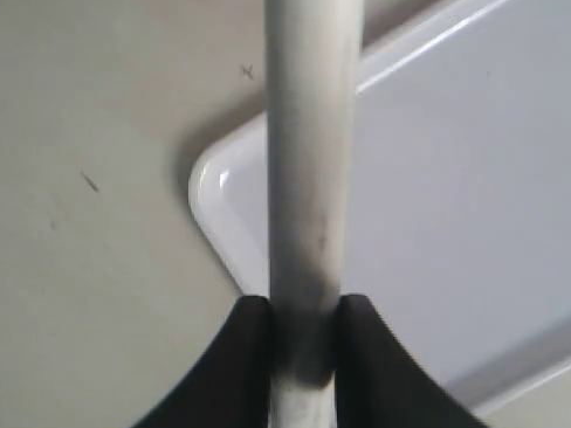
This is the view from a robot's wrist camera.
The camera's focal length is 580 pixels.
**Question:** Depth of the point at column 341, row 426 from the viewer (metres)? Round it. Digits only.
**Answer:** 0.11

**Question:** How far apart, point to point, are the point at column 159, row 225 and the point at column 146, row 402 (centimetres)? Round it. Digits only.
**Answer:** 10

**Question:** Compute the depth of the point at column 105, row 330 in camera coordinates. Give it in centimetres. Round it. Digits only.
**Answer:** 33

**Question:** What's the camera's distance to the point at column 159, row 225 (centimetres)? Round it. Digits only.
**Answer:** 31

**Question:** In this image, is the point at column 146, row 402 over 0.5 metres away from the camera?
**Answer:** No

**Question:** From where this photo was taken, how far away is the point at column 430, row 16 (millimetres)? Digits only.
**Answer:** 277

